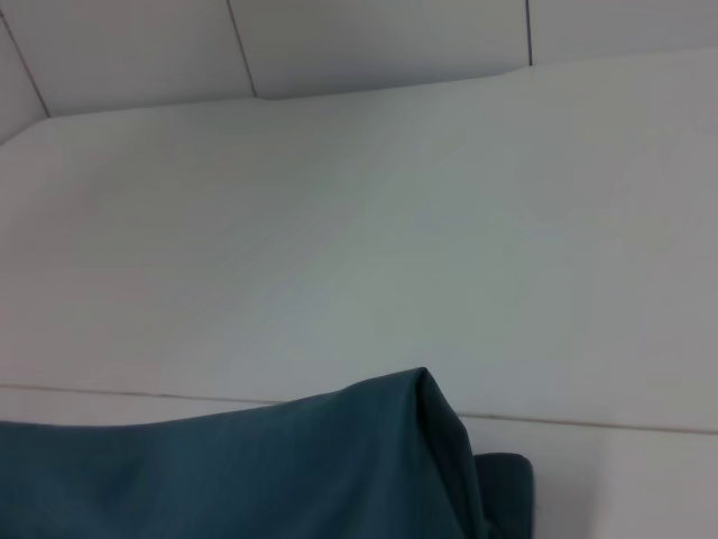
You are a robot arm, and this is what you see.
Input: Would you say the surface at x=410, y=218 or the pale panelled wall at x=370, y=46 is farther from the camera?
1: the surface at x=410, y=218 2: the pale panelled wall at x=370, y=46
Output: 2
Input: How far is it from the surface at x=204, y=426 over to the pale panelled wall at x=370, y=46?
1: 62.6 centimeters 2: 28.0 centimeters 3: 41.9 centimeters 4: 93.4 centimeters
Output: 1
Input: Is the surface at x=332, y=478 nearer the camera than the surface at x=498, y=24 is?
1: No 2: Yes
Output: 2
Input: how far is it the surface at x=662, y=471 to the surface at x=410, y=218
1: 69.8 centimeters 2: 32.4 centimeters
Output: 2
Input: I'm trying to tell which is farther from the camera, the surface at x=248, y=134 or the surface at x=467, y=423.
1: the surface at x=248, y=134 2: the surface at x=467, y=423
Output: 1
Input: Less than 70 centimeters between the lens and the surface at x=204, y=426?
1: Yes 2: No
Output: 1
